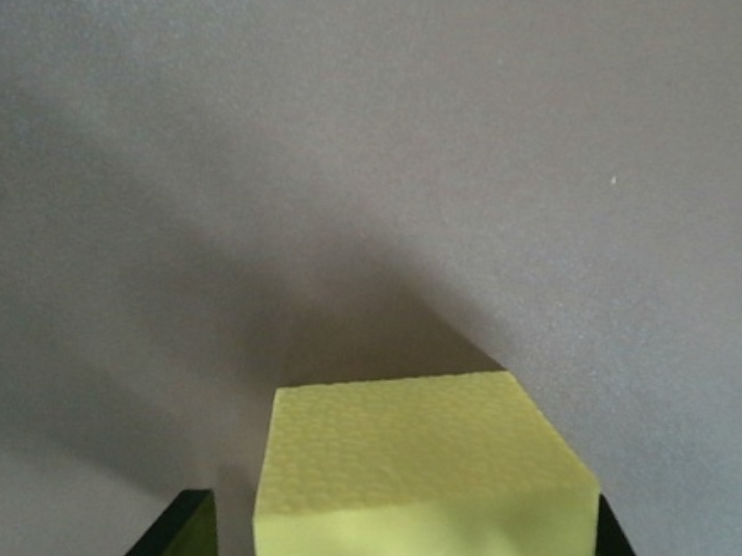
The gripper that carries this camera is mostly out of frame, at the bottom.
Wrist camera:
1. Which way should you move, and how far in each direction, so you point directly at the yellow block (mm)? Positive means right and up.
[9, 28]
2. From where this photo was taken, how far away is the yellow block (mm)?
111
